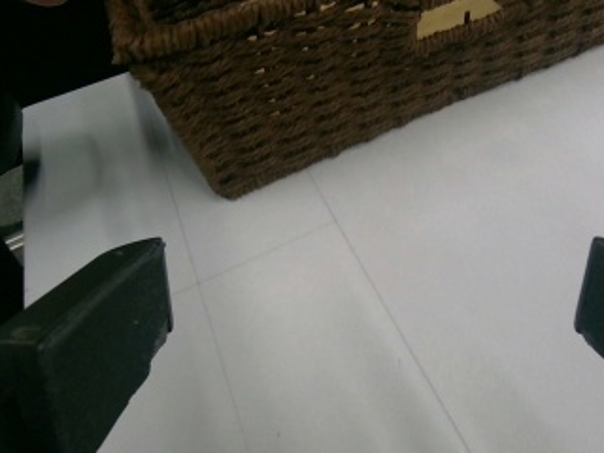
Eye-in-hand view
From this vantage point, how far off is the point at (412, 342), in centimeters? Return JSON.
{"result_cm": 20.7}

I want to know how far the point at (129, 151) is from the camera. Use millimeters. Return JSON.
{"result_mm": 333}

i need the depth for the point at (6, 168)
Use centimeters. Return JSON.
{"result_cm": 27.9}

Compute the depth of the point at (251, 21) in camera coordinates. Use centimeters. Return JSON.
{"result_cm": 19.3}

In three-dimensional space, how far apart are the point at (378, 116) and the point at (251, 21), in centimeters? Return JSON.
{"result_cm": 11.0}

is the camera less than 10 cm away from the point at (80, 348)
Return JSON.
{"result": true}

